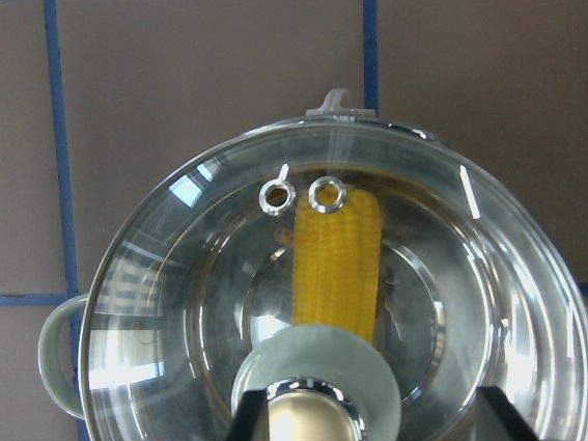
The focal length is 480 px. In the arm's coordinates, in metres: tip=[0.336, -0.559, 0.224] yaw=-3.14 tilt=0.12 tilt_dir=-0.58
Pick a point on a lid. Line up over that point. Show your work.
Lid: pixel (478, 304)
Spot straight below the gripper: (374, 367)
Gap right in the picture ≈ 0.058 m
Gap up in the picture ≈ 0.013 m
Picture right, in the arm's axes = (cos(yaw), sin(yaw)) = (cos(-3.14), sin(-3.14)) = (-1.000, -0.002)
Picture up, in the arm's axes = (-sin(yaw), cos(yaw)) = (0.002, -1.000)
Move = gap right × picture right + gap up × picture up = 0.058 × (-1.000, -0.002) + 0.013 × (0.002, -1.000) = (-0.058, -0.013) m
Target = tip + move = (0.336, -0.559) + (-0.058, -0.013) = (0.278, -0.572) m
Distance to move = √((-0.058)² + (-0.013)²) = 0.059 m
Lined up before moving (within 0.02 m)? 0.059 ≥ 0.02, so no
